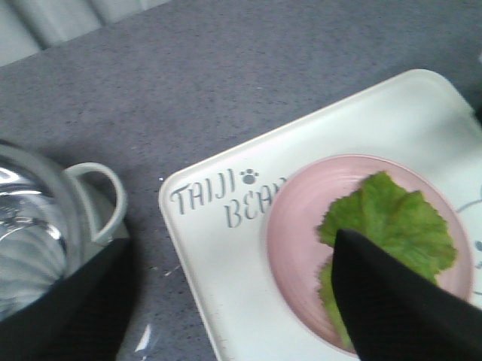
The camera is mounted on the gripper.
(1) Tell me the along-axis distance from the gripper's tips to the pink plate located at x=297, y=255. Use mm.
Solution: 234 millimeters
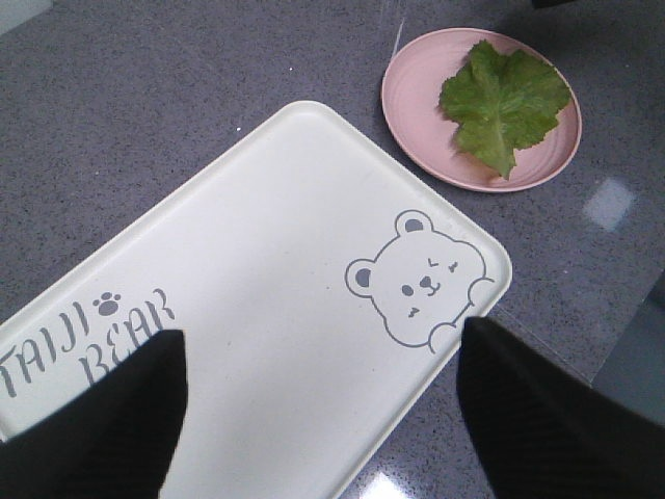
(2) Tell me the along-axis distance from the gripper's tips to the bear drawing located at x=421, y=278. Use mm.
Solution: 297 millimeters
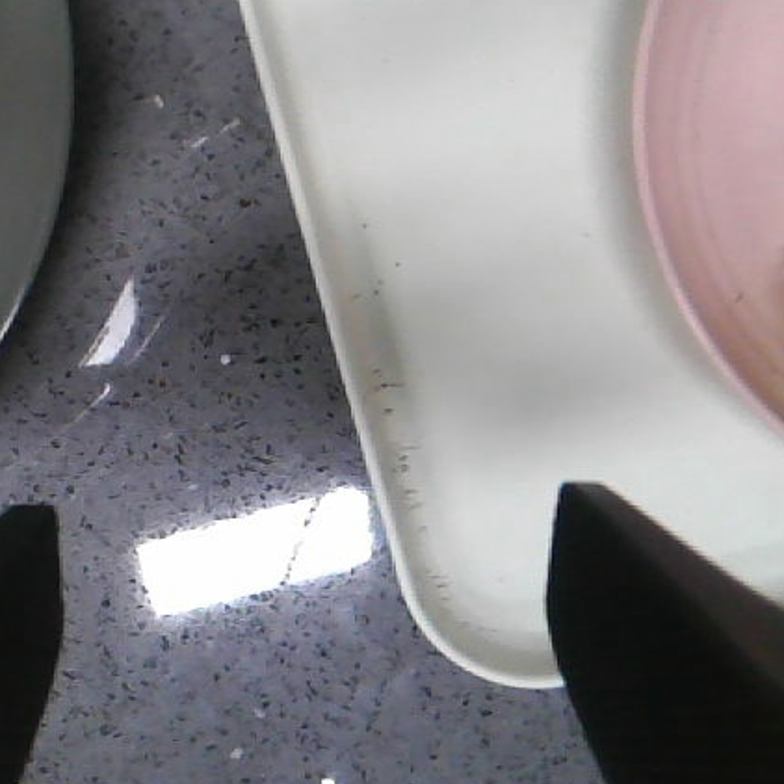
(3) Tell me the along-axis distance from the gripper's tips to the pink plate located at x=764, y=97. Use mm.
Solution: 141 millimeters
